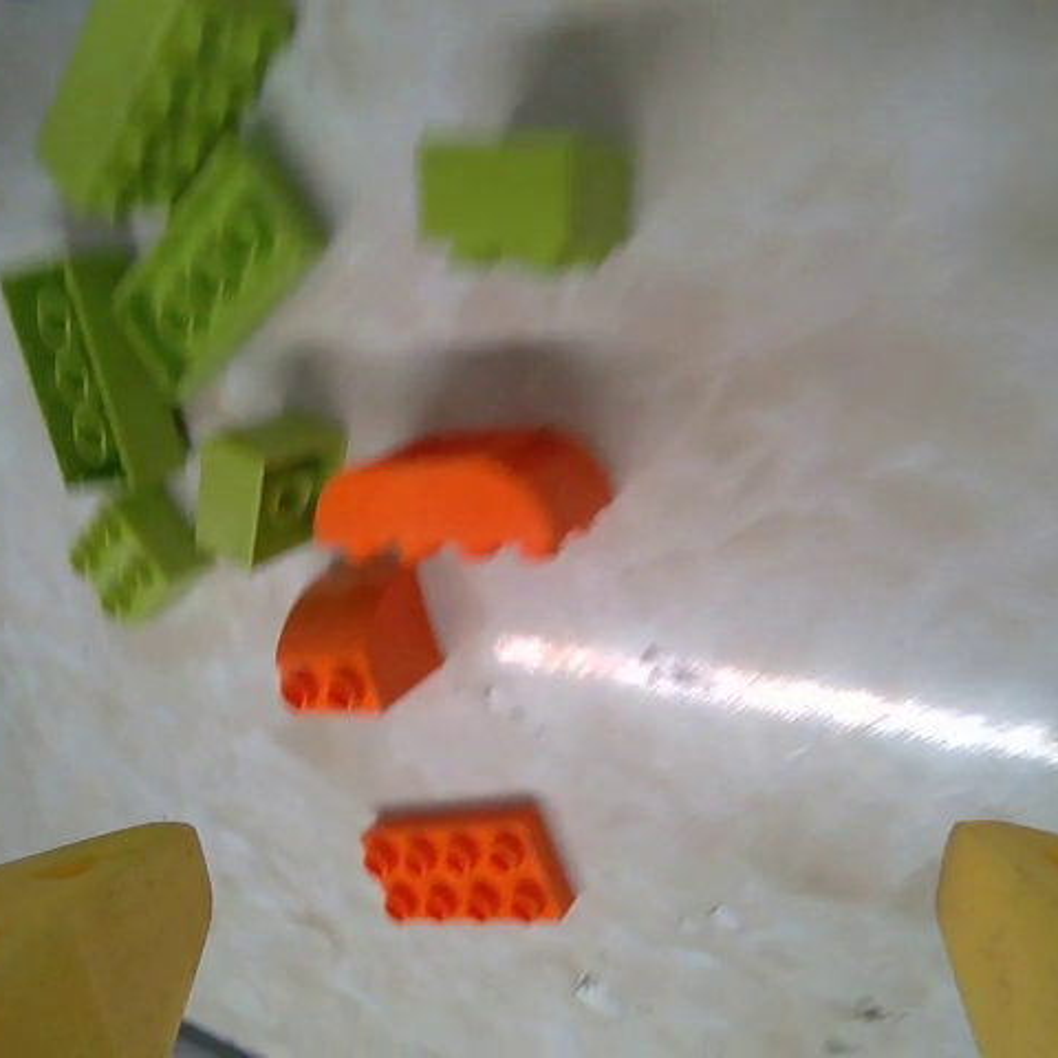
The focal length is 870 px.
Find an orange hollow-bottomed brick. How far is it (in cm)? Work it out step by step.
Pixel: (448, 865)
Endpoints: (463, 808), (472, 920)
Size in pixels = √((472 - 463)² + (920 - 808)²) = 112 px
True size ≈ 3.2 cm
Depth = focal length · true size / size in pixels = 870 · 3.2 / 112 = 24.9 cm
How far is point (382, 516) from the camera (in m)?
0.19
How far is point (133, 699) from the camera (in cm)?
31.4
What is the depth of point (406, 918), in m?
0.26
